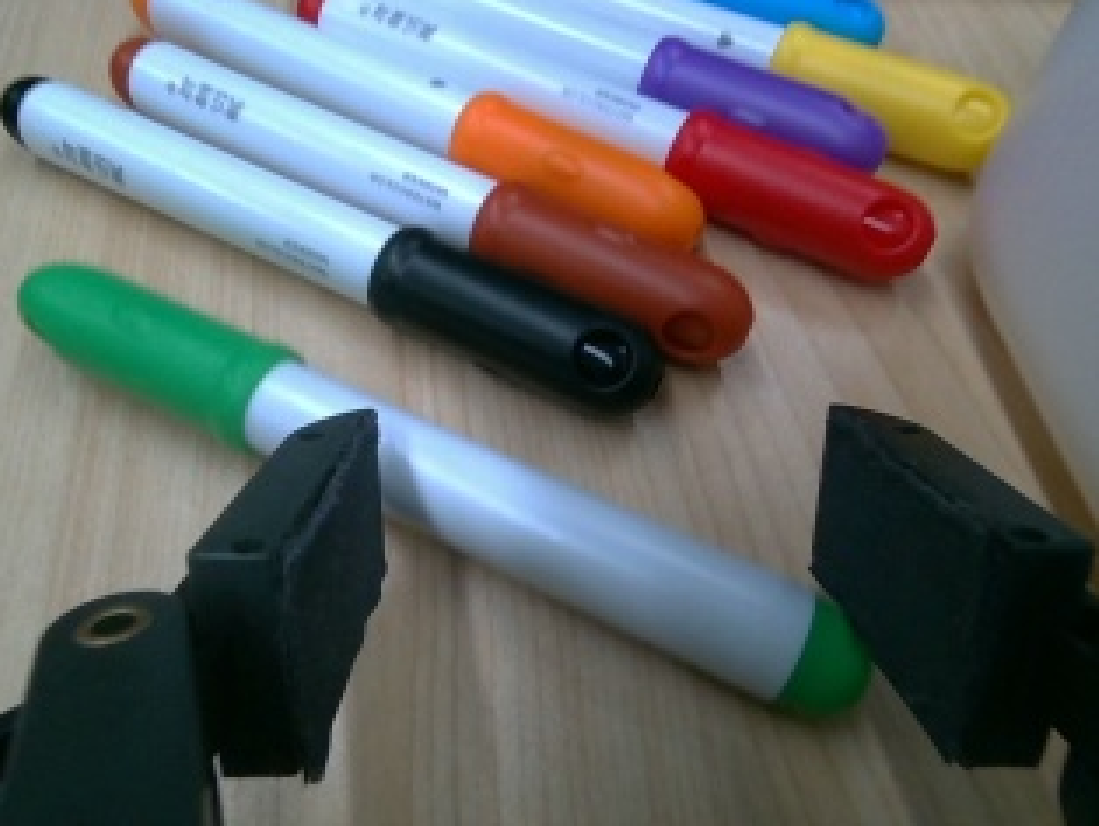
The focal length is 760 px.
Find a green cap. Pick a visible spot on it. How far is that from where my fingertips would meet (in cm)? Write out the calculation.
Where the fingertips would meet: pixel (598, 450), depth: about 11.2 cm
Green cap: pixel (138, 341), depth: about 11.0 cm
Forward = object depth - fingertip depth = 11.0 - 11.2 = -0.2 cm
Right of the fingertips: about -6.7 cm
Down from the fingertips: about -1.6 cm
Straight-line distance = sqrt(forward^2 + right^2 + down^2) = sqrt((-0.2)^2 + (-6.7)^2 + (-1.6)^2) = 6.9 cm
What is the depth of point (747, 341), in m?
0.131
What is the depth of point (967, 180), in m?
0.151
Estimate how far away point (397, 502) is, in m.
0.104
